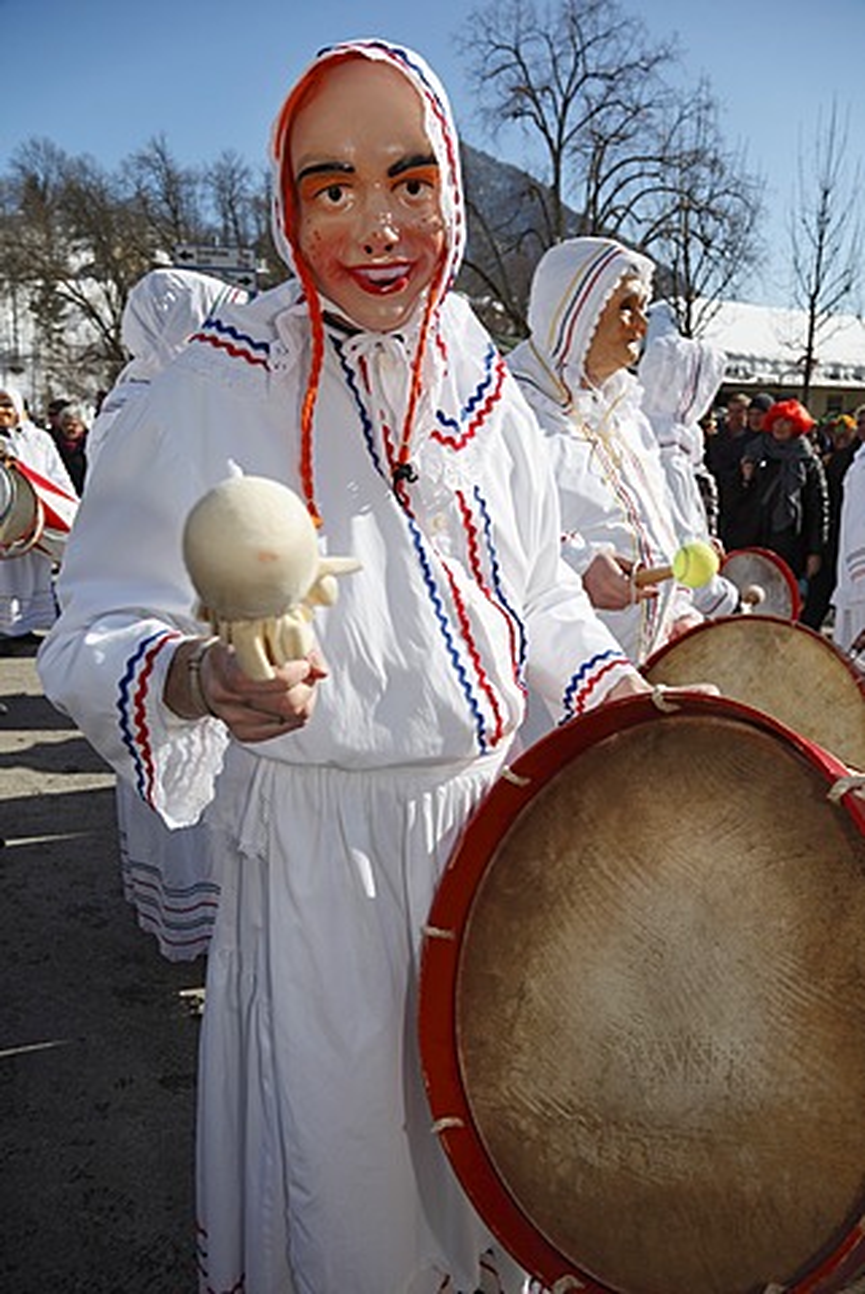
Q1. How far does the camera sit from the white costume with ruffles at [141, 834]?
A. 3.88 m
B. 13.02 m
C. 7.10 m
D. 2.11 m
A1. A.

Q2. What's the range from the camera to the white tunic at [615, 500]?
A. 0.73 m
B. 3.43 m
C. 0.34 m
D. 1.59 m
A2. B.

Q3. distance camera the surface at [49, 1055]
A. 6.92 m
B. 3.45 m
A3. B.

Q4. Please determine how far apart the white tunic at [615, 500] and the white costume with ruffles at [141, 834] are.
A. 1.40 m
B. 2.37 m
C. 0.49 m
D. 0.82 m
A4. A.

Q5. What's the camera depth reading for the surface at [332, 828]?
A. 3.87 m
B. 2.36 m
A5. B.

